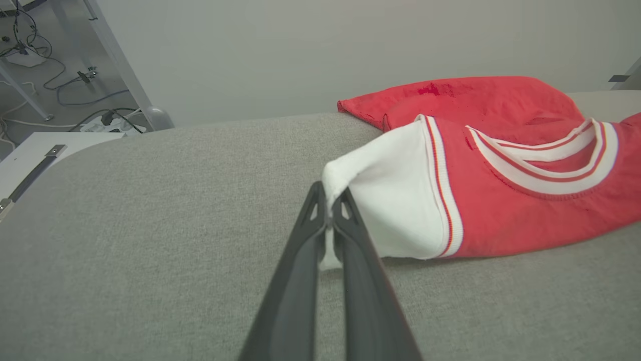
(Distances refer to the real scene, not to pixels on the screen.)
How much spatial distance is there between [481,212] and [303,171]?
0.499 ft

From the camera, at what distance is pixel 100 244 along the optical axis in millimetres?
191

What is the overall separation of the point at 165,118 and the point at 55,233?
387 millimetres

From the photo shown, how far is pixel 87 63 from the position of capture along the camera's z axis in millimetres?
1077

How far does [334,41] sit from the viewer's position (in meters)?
0.45

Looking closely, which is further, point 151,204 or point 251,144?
point 251,144

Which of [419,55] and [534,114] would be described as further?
[419,55]

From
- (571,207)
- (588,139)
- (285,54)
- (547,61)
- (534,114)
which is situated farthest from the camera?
(547,61)

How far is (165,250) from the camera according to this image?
18.6 centimetres

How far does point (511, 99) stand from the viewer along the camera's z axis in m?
0.32

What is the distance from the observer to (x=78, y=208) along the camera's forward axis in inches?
8.58

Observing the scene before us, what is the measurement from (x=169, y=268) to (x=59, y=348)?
0.08m

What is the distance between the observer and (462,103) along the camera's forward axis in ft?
1.08

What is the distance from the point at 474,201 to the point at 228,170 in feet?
0.71

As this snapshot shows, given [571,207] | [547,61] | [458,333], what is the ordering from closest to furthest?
[458,333] → [571,207] → [547,61]

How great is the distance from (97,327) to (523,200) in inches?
12.77

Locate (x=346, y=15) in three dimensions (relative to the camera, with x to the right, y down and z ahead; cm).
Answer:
(4.5, -27.2, 41.8)

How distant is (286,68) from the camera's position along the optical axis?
47.9cm

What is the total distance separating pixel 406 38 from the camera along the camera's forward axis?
1.508ft

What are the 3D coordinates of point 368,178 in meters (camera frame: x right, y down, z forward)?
(0.025, 0.003, 0.129)

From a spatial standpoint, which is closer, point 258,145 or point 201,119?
point 258,145

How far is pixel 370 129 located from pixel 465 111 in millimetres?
136

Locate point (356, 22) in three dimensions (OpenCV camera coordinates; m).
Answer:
(0.064, -0.266, 0.430)
